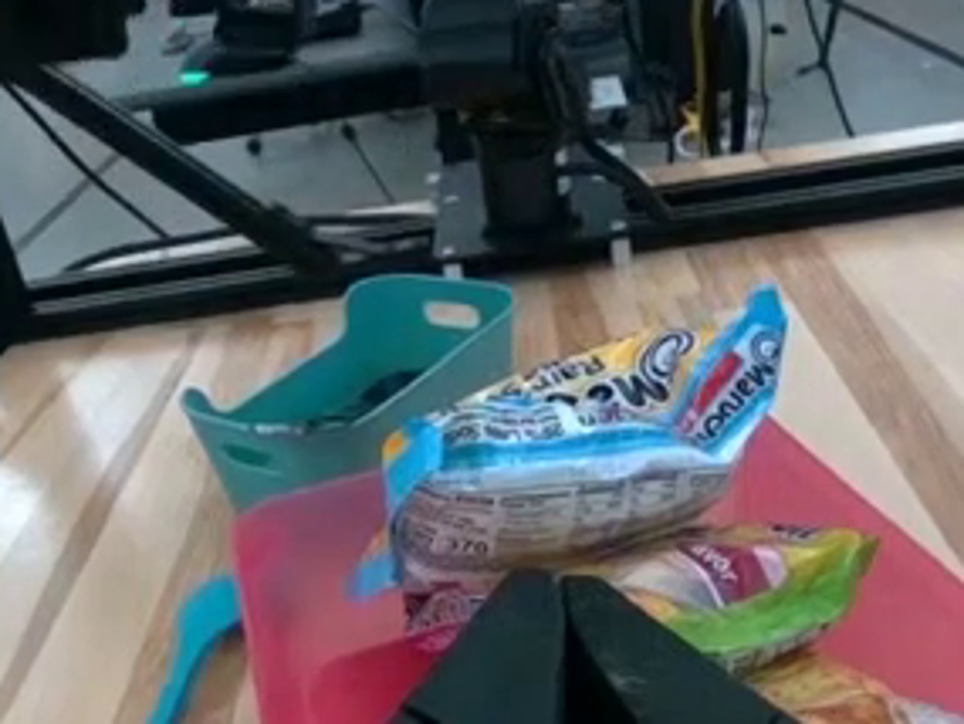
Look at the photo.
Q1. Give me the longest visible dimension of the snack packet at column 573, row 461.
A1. It comes to about 4.5 inches.

